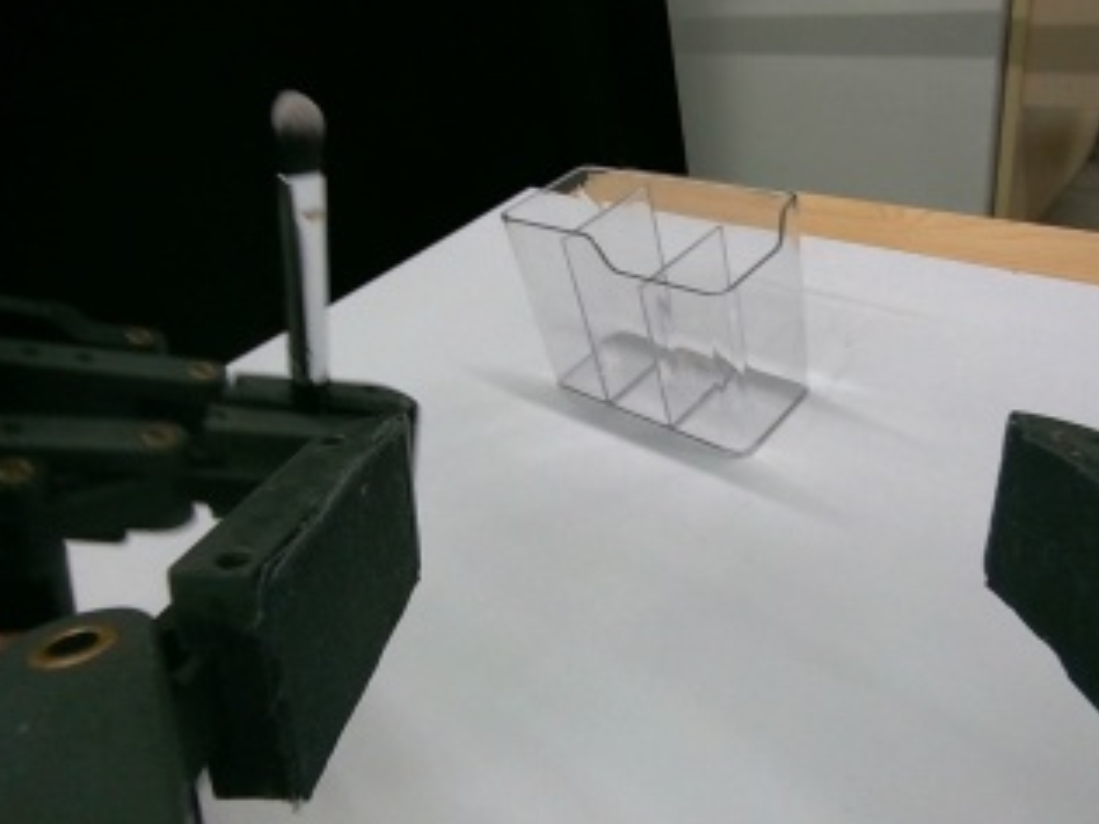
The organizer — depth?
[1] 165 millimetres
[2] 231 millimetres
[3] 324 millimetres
3
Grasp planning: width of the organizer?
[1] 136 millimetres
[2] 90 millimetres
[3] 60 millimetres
1
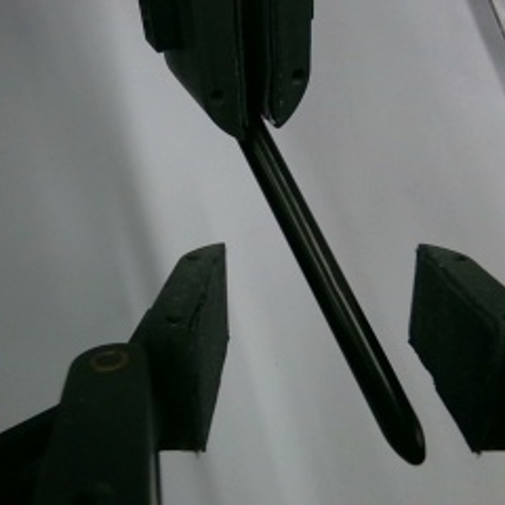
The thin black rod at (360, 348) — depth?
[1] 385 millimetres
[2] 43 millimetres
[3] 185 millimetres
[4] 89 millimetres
4
